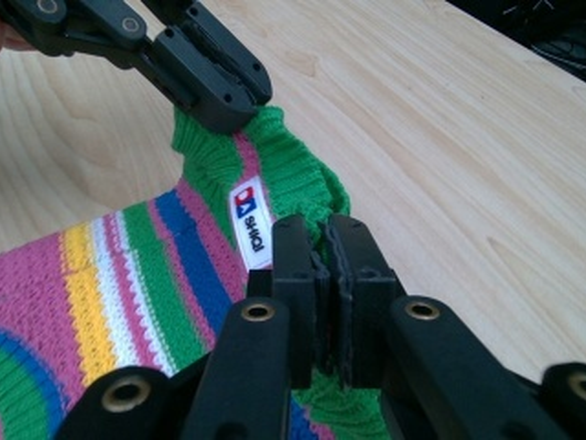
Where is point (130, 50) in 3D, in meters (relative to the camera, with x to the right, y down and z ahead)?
(-0.054, -0.056, 0.131)

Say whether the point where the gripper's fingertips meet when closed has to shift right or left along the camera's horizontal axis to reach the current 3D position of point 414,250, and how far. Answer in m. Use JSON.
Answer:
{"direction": "right", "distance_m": 0.058}

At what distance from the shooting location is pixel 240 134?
5.99 inches

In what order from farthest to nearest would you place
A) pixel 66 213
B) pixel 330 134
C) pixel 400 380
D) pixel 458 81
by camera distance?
1. pixel 458 81
2. pixel 330 134
3. pixel 66 213
4. pixel 400 380

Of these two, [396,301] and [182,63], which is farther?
[182,63]

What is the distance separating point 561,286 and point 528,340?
0.129ft

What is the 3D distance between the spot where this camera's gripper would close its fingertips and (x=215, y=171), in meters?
0.07

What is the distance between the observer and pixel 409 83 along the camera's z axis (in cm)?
30.2

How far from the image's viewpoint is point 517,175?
0.25 metres

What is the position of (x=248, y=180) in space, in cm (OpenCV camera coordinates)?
(-1.7, -1.5, 14.9)

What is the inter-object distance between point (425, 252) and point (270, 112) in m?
0.12

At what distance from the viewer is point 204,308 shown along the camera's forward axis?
0.586 ft

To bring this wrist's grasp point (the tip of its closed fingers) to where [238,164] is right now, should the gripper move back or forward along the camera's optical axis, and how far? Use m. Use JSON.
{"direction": "forward", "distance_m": 0.044}

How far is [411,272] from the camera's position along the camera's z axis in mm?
205

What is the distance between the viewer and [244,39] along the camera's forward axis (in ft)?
1.08

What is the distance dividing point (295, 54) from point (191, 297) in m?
0.22

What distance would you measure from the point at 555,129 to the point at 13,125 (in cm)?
36.6

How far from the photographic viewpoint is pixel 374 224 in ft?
0.73

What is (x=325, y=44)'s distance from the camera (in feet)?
1.08

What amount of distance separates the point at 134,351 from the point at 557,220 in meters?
0.23

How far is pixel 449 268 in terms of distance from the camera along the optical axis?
207 millimetres

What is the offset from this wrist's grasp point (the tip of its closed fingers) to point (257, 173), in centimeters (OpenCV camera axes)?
(-1.9, -2.4, 3.5)

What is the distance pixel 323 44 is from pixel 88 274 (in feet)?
0.83

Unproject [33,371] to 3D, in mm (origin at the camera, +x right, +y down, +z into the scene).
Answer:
(-105, 61, 157)

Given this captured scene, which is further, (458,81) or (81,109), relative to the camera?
(458,81)

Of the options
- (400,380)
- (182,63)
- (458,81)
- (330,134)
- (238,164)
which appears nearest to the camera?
(400,380)

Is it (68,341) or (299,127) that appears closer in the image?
(68,341)
